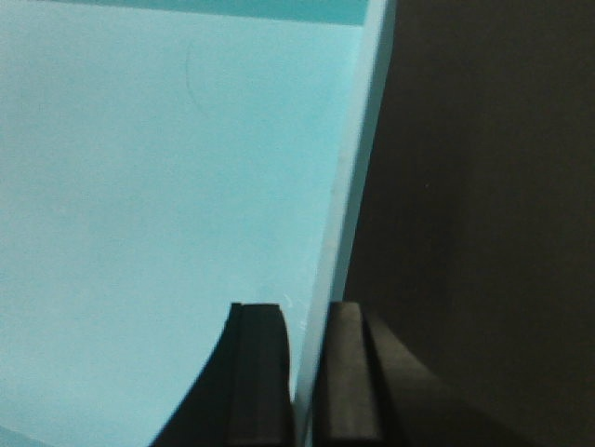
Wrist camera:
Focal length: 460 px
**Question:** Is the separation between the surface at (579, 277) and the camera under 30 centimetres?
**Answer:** nope

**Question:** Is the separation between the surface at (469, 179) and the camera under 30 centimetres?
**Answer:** nope

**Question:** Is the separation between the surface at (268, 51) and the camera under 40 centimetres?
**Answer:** yep

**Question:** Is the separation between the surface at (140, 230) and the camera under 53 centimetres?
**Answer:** yep

